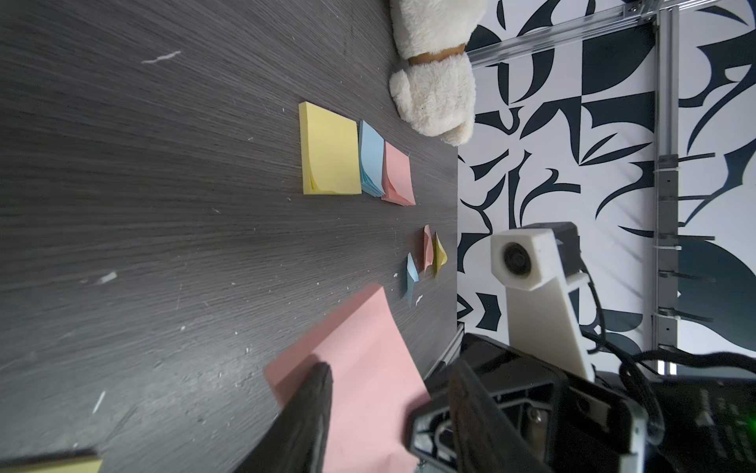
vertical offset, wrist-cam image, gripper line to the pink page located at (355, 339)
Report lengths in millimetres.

Up: 9 millimeters

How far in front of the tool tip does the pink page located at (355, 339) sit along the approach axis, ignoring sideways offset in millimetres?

8 millimeters

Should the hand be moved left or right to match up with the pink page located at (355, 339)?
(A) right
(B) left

B

